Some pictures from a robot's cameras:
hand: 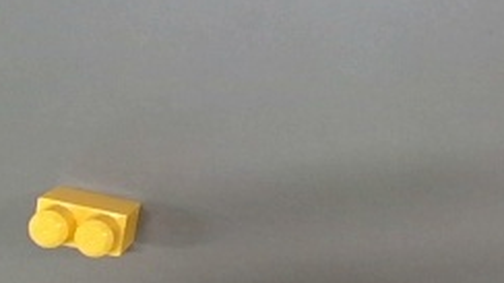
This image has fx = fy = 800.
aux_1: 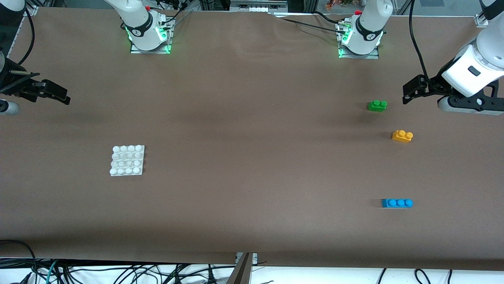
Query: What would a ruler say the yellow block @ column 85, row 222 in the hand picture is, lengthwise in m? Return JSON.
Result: {"answer_m": 0.067}
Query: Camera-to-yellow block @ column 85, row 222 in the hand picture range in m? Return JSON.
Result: {"answer_m": 0.542}
